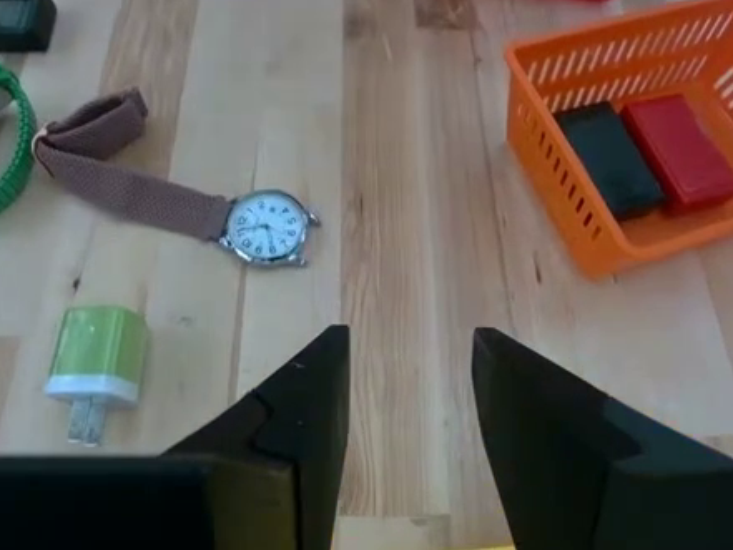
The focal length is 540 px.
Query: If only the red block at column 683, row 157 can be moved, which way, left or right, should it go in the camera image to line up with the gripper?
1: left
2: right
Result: 1
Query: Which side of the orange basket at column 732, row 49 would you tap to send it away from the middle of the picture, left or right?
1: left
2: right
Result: 1
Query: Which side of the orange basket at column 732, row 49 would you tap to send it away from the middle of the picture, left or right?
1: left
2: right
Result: 1
